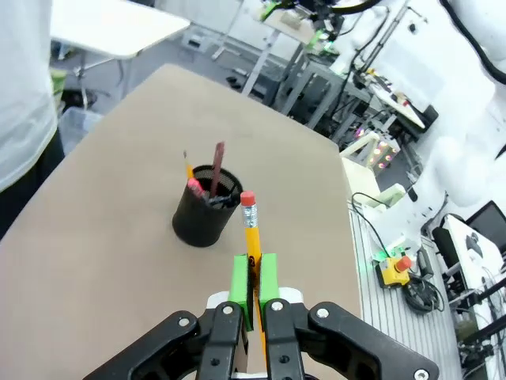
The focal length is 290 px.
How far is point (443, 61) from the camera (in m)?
3.218
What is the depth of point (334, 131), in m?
2.668
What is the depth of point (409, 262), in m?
0.719
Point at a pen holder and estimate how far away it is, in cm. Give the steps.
Pixel: (199, 222)
Edge pixels: (182, 194), (228, 217)
Size in pixels = sqrt((228 - 182)^2 + (217 - 194)^2) = 51 px
Actual size: about 7.2 cm
Depth = focal length * actual size / size in pixels = 290 * 7.2 / 51 = 40.9 cm
